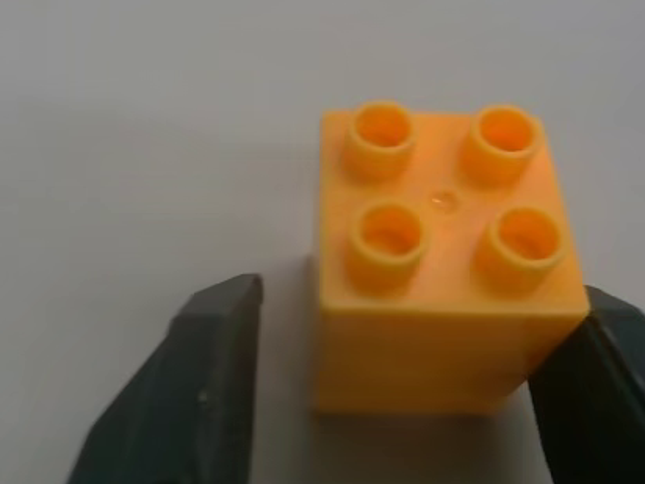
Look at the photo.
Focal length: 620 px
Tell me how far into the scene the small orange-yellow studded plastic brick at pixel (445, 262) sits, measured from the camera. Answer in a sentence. It's roughly 3.0 inches from the lens.
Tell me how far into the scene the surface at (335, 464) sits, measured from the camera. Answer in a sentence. It's roughly 3.5 inches from the lens.
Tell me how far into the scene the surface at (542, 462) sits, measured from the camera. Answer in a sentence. It's roughly 3.6 inches from the lens.
